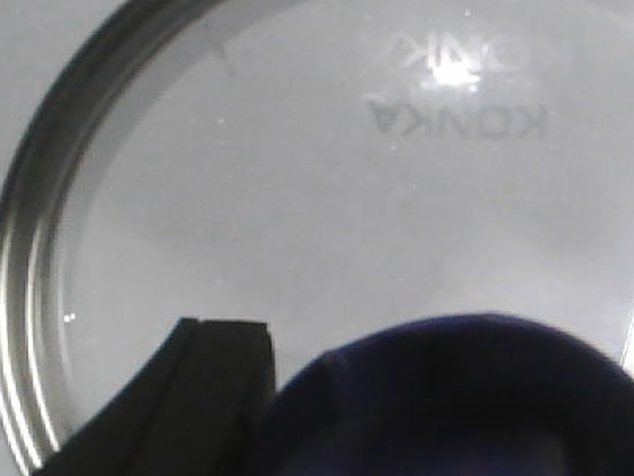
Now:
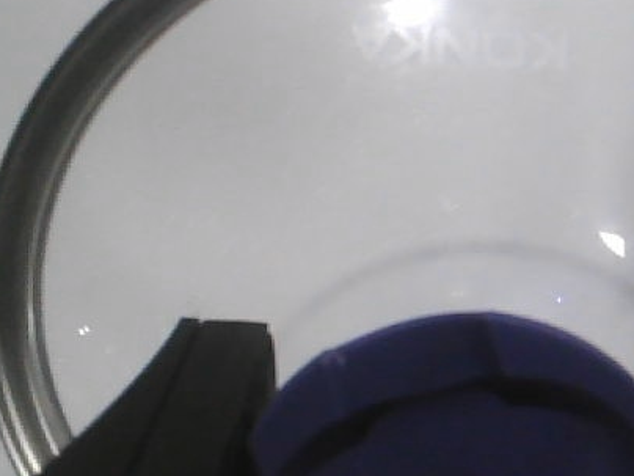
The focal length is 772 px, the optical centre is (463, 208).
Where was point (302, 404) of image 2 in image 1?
on the gripper
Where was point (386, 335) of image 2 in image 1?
on the gripper
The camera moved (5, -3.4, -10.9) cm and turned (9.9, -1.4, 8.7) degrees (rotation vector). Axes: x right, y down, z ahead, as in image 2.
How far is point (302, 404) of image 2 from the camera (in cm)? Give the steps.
Same point in image 1: it moves with the camera, so can't triangulate
Depth ≈ 9.3 cm
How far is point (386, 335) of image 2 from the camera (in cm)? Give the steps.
Same point in image 1: it moves with the camera, so can't triangulate
Depth ≈ 9.4 cm
